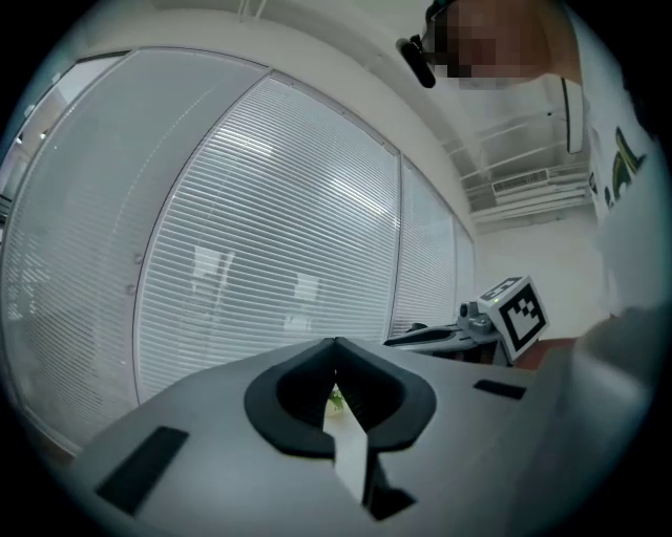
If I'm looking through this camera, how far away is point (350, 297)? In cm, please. That's 70.2 cm.
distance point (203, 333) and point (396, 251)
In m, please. ~0.987 m
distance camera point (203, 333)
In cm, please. 38.2 cm from the camera.
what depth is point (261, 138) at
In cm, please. It's roughly 52.1 cm from the lens.
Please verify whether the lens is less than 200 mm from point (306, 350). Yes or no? yes
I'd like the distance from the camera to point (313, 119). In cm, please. About 66.6 cm.
